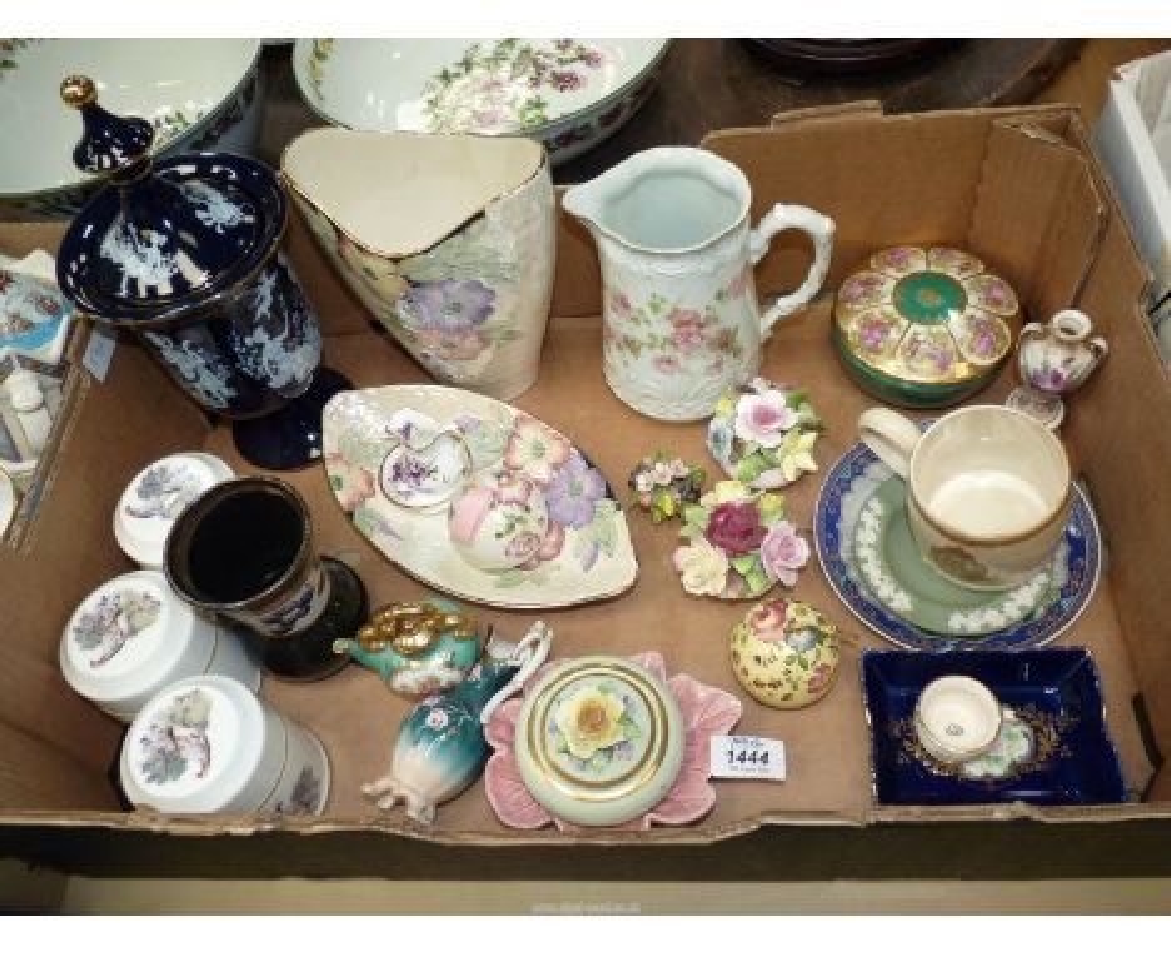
The width of the floral ceramic jug at column 686, row 276 is 15 centimetres.
The breadth of the blue and white saucer at column 912, row 636 is about 16 centimetres.
To fit around the scalloped edge dish at column 491, row 446, the fingers should spread 11 centimetres.
From the lens, the floral ceramic jug at column 686, row 276 is about 94 centimetres away.
A ruler laid along the scalloped edge dish at column 491, row 446 would read about 20 centimetres.
